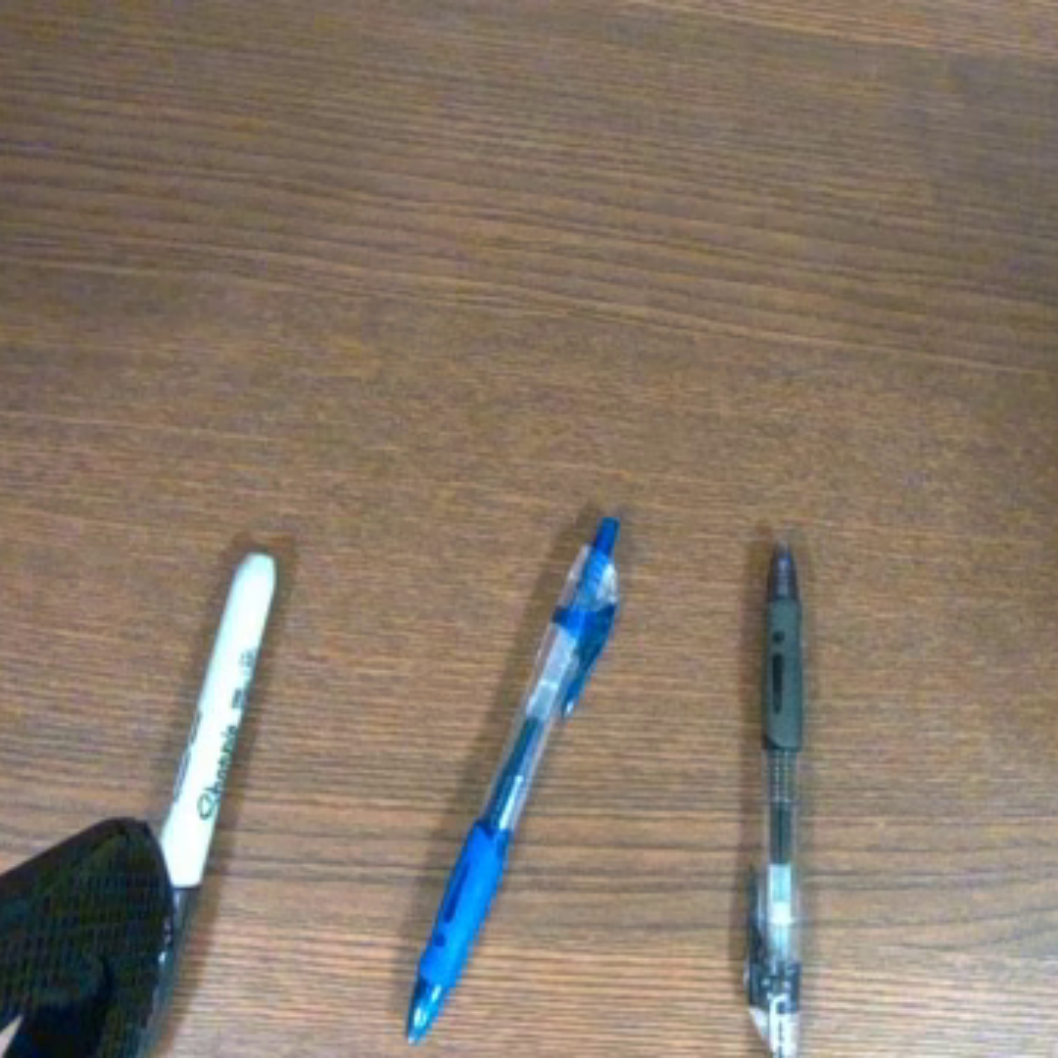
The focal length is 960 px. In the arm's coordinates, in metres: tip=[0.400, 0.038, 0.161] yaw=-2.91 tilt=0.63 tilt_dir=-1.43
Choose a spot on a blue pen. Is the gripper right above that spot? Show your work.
Blue pen: at (589, 601)
Going straight down, the gripper lands at: (598, 758)
Error right in the picture ~ -0.003 m
Error up in the picture ~ 0.042 m
Picture right, in the arm's axes = (cos(yaw), sin(yaw)) = (cos(-2.91), sin(-2.91)) = (-0.973, -0.230)
Picture up, in the arm's axes = (-sin(yaw), cos(yaw)) = (0.230, -0.973)
Move = error right * picture right + error up * picture up = -0.003 * (-0.973, -0.230) + 0.042 * (0.230, -0.973) = (0.013, -0.040) m
Goal = tip + move = (0.400, 0.038) + (0.013, -0.040) = (0.413, -0.002) m
Length of the move = sqrt(0.013**2 + (-0.040)**2) = 0.042 m
Lined up (within 0.02 m)? 0.042 >= 0.02, so no
